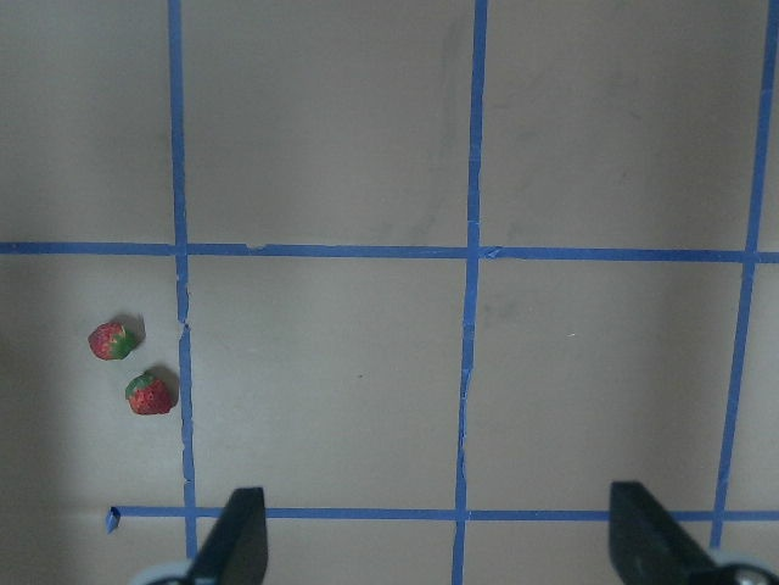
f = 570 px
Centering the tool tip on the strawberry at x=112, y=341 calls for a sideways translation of 240mm to the left.
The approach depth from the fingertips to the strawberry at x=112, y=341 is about 293mm.
